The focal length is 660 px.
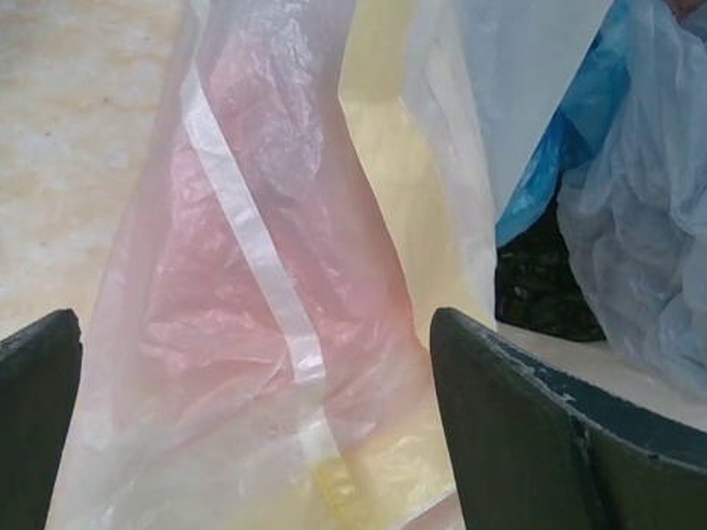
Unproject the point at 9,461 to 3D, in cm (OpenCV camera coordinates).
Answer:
(-5.6, 3.2, 10.2)

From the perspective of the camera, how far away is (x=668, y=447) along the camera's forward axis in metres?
0.081

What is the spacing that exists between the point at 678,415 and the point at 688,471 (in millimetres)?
286

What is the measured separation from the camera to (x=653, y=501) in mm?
70

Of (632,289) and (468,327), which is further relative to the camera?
(632,289)

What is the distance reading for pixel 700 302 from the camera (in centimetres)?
25.0

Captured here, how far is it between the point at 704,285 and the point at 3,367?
0.229 metres

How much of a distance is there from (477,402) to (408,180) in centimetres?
9.0

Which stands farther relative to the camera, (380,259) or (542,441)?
(380,259)

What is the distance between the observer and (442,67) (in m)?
0.185

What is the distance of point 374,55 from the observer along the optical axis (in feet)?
0.613

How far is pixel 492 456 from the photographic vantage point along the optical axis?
0.114 metres

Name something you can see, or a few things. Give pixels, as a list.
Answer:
- clear rubbish bag (267, 215)

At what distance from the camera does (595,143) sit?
0.252 m

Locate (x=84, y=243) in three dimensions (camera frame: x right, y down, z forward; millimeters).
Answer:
(-145, -12, 337)

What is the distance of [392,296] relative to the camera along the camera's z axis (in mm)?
212

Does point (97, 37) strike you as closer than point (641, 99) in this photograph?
No

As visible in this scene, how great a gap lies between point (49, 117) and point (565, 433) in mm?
394
